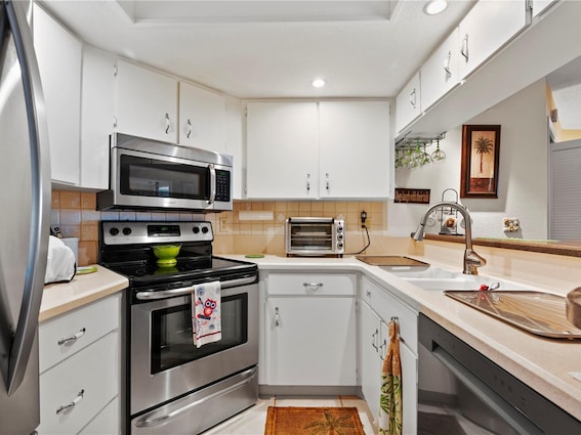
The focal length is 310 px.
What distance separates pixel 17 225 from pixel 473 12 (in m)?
1.72

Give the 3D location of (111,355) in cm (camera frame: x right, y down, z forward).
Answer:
(-80, 62, 136)

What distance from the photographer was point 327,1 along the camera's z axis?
4.90 ft

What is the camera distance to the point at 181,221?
2.29 m

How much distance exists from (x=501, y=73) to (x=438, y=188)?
979 mm

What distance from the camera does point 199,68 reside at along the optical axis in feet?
6.37

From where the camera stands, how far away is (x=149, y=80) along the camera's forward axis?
190cm

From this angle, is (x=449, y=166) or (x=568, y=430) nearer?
(x=568, y=430)

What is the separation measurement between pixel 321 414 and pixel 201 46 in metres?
2.29

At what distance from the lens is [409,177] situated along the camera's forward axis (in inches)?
97.5

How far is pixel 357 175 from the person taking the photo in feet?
7.80

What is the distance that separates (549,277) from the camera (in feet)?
4.29

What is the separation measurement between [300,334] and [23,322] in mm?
1728

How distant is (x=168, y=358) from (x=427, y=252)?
1938 millimetres

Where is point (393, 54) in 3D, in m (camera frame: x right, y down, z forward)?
(0.60, -0.94, 1.79)

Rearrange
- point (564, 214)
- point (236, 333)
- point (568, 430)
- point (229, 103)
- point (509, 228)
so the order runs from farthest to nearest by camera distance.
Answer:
1. point (229, 103)
2. point (236, 333)
3. point (509, 228)
4. point (564, 214)
5. point (568, 430)

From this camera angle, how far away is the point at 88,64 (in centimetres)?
164

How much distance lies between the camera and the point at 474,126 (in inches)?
73.0

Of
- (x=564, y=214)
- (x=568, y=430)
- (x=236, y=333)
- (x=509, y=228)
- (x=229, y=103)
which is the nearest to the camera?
(x=568, y=430)

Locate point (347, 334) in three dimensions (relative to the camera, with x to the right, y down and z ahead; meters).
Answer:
(0.38, 0.78, 2.05)

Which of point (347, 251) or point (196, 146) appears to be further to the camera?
point (347, 251)

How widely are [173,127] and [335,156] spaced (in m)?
1.18
